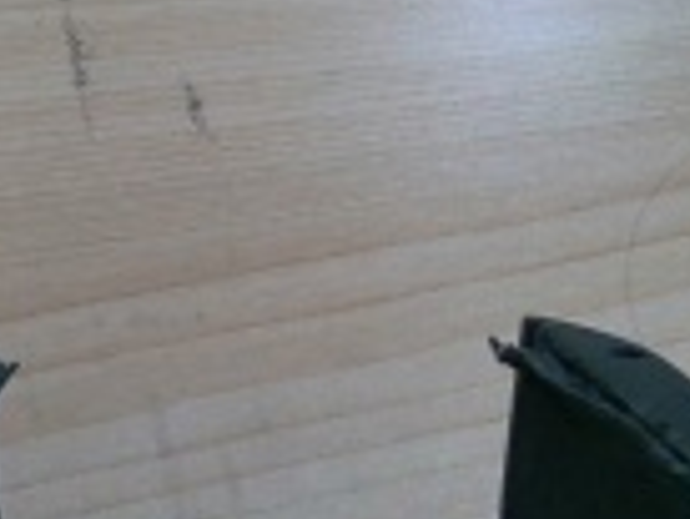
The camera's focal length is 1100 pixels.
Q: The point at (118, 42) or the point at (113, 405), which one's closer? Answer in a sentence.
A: The closer one is the point at (113, 405).
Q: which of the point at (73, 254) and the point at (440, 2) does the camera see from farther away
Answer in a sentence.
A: The point at (440, 2) is more distant.
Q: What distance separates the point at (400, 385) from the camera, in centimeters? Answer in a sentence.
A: It's roughly 18.0 cm from the lens.
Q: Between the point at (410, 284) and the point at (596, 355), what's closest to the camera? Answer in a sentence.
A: The point at (596, 355) is closer to the camera.
